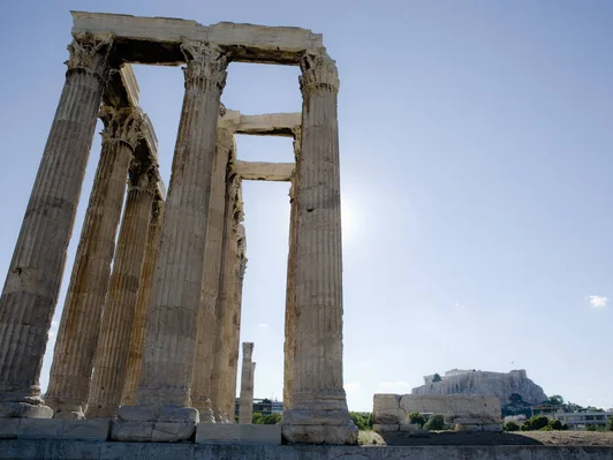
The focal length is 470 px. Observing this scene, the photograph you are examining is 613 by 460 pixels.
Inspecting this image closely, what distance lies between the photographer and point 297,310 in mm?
16204

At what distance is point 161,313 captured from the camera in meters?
15.4

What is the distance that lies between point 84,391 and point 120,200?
28.5ft

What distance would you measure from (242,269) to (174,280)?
2026cm

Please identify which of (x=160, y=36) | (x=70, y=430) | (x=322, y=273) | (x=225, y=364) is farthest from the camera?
(x=225, y=364)

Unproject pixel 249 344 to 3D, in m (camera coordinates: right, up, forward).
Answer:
(-5.31, -10.60, 43.33)

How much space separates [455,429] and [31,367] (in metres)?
19.5

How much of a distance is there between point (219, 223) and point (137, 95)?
8.25 metres

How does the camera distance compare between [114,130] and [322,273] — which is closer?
[322,273]

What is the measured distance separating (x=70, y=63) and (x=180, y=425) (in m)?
14.9

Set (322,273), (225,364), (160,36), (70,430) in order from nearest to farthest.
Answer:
(70,430) → (322,273) → (160,36) → (225,364)

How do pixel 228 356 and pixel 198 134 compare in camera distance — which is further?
pixel 228 356

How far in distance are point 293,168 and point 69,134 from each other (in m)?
15.0

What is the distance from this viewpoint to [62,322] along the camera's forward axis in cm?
1982

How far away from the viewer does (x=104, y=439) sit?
13.5m

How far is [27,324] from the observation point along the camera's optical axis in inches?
597

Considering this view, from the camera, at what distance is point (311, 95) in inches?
766

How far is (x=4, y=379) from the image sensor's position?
14.3m

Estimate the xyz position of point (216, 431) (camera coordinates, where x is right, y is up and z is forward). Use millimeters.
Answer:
(-2665, -5935, 13725)

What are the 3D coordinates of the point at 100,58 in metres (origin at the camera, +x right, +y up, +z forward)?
(-8.62, 7.20, 19.55)

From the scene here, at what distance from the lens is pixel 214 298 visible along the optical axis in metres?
22.5

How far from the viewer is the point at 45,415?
15.1 meters

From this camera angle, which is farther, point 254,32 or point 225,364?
point 225,364
